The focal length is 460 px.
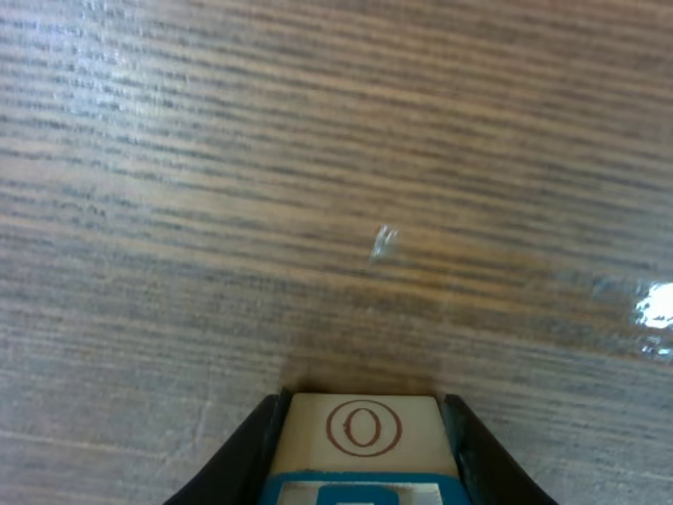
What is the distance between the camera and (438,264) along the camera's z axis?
3.64 inches

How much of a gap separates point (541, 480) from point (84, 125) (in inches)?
4.87

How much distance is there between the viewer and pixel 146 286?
0.317 ft

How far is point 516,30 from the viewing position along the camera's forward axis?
8.3 cm

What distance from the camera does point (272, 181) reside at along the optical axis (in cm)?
9.1

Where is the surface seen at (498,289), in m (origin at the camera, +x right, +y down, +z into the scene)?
(0.034, 0.008, 0.093)

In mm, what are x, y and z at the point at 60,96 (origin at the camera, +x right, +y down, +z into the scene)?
(-52, -30, 89)

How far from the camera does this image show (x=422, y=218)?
0.297 ft

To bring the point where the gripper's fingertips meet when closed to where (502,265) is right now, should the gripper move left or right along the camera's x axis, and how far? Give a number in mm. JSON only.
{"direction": "right", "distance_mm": 29}

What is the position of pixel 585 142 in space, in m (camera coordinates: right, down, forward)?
(0.049, -0.022, 0.086)

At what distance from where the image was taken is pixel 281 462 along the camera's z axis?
0.076m

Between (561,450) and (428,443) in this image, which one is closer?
(428,443)

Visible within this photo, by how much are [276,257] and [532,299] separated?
5.4cm

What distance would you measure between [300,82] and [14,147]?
5.7 centimetres

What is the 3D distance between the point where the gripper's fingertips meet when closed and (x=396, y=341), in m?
0.017

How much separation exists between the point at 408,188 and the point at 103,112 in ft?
0.199

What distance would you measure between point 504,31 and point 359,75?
0.093 ft

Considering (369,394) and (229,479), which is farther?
(369,394)

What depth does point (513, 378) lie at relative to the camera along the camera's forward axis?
0.318 ft

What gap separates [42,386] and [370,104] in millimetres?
92

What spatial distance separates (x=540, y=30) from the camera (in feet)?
0.270

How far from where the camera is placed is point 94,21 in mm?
86

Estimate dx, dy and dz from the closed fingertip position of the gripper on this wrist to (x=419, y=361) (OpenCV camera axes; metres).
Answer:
(0.012, -0.011, 0.002)
